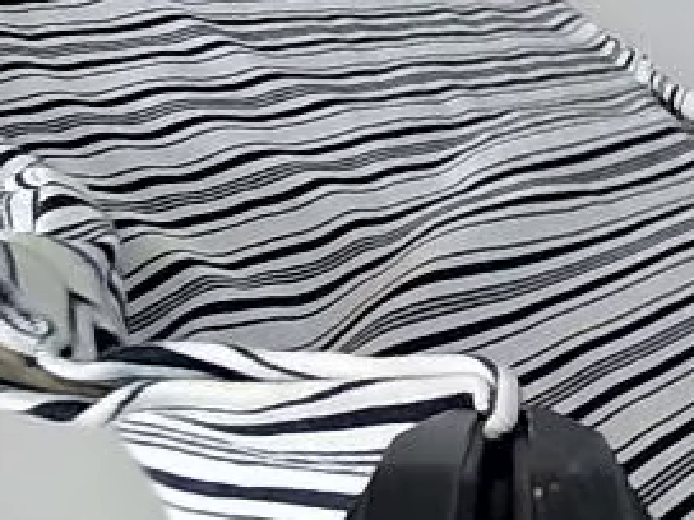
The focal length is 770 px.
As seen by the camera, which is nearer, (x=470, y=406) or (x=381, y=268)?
(x=470, y=406)

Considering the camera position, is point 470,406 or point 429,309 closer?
point 470,406

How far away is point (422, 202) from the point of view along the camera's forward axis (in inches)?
10.69

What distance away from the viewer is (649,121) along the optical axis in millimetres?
358

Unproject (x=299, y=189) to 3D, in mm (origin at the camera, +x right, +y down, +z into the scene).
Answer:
(-14, -22, 264)

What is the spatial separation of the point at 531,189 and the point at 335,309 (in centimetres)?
10.4

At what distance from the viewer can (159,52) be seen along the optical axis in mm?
306

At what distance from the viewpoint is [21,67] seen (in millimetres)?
280

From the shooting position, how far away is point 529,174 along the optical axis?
29.8 centimetres

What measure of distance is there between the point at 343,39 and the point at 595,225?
0.440 ft

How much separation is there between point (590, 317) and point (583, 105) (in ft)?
0.46

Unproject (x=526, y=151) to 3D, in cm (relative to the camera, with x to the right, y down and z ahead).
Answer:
(7.1, -4.3, 30.8)

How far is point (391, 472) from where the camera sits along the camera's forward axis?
75 mm

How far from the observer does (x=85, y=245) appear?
21.6 centimetres

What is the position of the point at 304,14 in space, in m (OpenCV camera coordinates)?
(-0.014, -0.100, 0.355)

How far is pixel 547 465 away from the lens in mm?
73

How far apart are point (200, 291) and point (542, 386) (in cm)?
9.7

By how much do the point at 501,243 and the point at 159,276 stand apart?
0.11 meters

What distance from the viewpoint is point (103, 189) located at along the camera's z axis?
0.24m

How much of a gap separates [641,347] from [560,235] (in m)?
0.05
